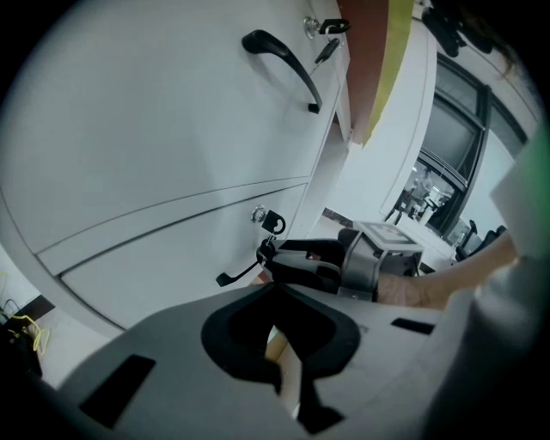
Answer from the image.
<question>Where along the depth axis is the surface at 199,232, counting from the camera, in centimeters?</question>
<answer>Close to 8.2 centimeters.</answer>
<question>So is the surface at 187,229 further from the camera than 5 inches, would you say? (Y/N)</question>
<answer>N</answer>
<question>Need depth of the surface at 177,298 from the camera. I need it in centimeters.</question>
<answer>Roughly 8.8 centimeters from the viewpoint.</answer>
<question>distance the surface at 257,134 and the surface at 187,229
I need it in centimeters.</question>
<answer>Around 7.9 centimeters, point to point.</answer>
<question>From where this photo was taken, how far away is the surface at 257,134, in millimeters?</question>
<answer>81 millimeters.</answer>
